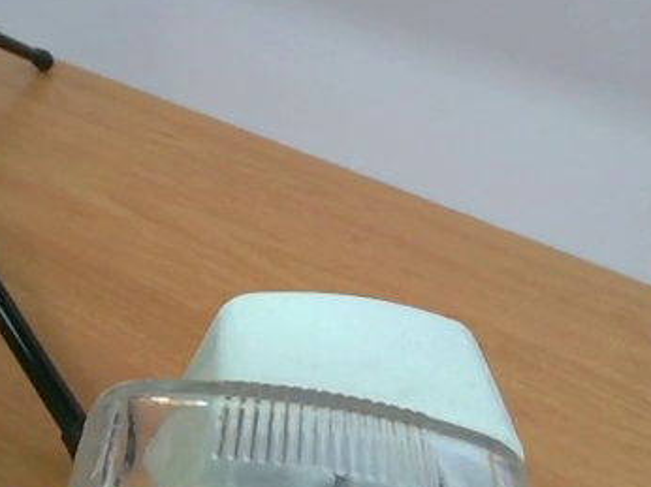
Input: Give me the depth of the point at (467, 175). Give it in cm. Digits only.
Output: 62
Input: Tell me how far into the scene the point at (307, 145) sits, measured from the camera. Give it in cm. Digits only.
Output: 66
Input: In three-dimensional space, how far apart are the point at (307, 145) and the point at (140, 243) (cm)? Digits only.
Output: 23
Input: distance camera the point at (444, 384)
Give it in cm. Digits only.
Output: 10
